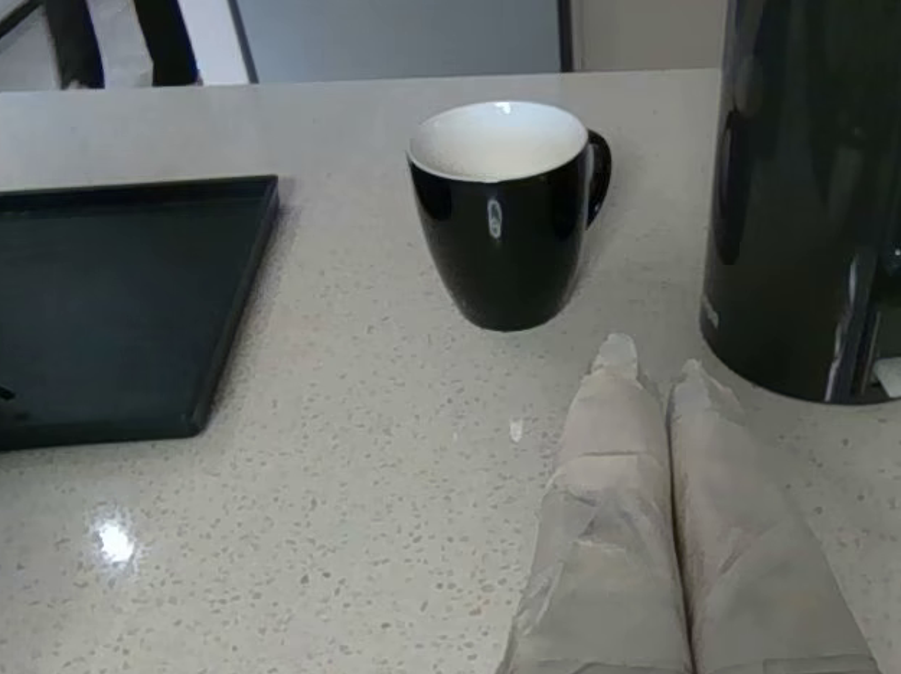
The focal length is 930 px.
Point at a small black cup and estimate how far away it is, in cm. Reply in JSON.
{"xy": [511, 189], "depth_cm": 42.8}
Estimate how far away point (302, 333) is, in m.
0.51
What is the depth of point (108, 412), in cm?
45.6
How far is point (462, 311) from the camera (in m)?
0.51
